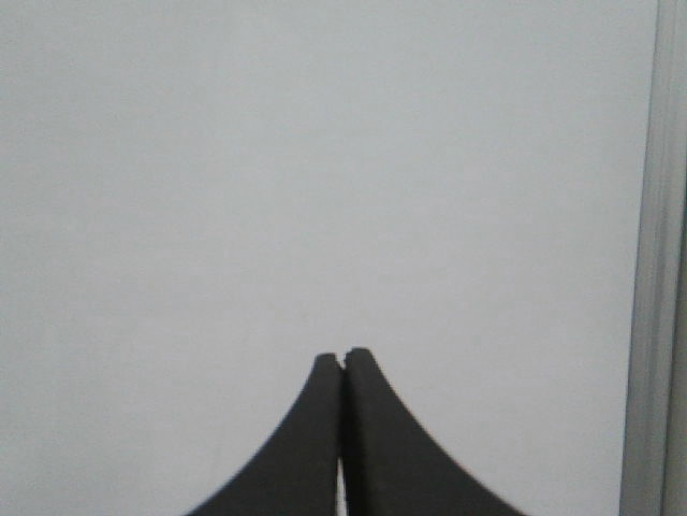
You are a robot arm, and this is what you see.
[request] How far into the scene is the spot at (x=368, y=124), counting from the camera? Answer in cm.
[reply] 29.1
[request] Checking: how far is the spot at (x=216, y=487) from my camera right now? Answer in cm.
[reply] 29.3
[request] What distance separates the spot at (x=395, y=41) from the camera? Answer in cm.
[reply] 29.2
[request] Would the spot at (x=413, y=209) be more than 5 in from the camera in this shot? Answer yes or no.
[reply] Yes.
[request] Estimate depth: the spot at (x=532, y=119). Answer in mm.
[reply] 301
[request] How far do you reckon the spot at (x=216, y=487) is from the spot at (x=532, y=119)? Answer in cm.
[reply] 27.2
